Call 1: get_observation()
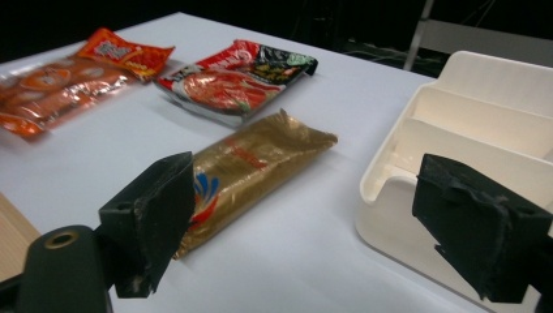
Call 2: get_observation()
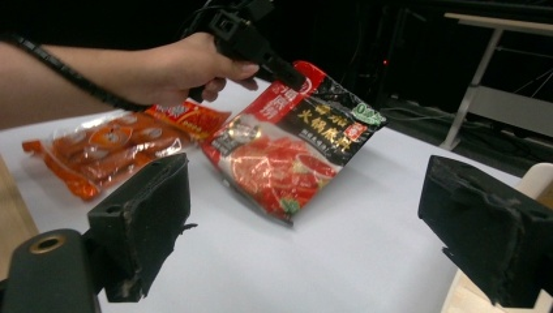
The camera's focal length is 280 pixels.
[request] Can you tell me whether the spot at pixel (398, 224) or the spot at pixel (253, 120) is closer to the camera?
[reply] The spot at pixel (398, 224)
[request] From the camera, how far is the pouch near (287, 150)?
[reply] About 35.1 cm
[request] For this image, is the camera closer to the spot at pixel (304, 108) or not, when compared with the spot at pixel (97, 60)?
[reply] No
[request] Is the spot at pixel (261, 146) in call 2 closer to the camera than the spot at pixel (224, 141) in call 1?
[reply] No
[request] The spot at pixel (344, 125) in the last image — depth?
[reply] About 35.9 cm
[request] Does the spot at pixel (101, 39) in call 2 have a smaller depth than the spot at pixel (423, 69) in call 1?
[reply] Yes
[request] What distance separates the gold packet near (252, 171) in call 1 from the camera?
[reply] About 25.4 cm
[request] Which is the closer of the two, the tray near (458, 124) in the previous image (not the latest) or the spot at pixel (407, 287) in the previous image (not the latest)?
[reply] The spot at pixel (407, 287) in the previous image (not the latest)
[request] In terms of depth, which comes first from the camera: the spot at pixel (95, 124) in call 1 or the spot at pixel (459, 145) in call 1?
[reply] The spot at pixel (459, 145) in call 1
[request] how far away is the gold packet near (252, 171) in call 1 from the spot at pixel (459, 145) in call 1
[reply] About 18.1 cm
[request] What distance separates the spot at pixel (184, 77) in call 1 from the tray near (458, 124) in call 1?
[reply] About 32.7 cm
